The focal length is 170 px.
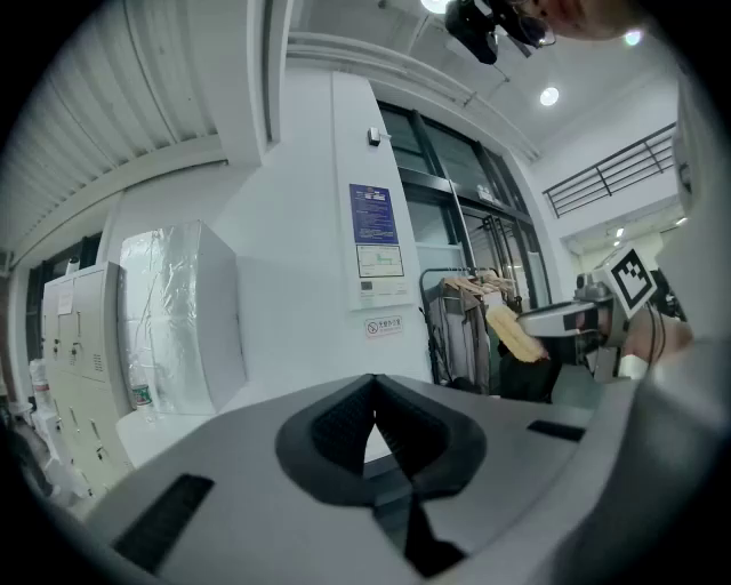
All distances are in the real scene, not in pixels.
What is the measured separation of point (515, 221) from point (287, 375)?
417.5 centimetres

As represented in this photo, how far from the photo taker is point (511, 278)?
2.168 meters

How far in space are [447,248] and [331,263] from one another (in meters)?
1.443

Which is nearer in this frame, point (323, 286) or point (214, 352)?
point (214, 352)

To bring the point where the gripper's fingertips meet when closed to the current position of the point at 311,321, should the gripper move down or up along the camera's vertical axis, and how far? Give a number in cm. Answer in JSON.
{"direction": "down", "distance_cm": 11.0}

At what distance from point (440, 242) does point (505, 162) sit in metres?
4.552

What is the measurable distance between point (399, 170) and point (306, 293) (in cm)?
169.4

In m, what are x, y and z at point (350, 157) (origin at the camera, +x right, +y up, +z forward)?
(-0.141, 1.065, 1.159)

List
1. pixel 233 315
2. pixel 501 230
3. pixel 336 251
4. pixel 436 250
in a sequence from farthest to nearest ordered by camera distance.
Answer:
pixel 501 230, pixel 436 250, pixel 336 251, pixel 233 315

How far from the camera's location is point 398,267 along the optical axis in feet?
3.595

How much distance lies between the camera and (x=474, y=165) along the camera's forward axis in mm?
2917

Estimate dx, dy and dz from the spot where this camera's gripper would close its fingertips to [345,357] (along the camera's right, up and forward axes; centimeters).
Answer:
(-13.4, -31.5, 81.6)

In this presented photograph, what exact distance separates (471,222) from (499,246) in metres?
0.598

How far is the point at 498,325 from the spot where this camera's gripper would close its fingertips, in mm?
185

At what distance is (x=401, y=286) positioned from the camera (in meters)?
1.078

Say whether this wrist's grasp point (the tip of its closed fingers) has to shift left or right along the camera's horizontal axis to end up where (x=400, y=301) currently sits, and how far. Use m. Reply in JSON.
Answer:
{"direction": "right", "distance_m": 0.192}

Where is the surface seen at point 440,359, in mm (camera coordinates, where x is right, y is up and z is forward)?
(502, -472, 1101)

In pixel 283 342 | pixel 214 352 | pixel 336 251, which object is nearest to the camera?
pixel 214 352

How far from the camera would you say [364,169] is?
1.172 meters

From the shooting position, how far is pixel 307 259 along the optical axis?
0.948 meters

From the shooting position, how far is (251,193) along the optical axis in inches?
34.99

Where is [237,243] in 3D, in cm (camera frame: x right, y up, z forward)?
(-74.1, 27.0, 82.2)

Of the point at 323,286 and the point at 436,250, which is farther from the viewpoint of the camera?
the point at 436,250

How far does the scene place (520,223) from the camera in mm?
2648

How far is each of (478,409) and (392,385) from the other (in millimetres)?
52

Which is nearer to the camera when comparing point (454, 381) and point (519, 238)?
point (454, 381)

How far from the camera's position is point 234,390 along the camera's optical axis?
1.833 feet
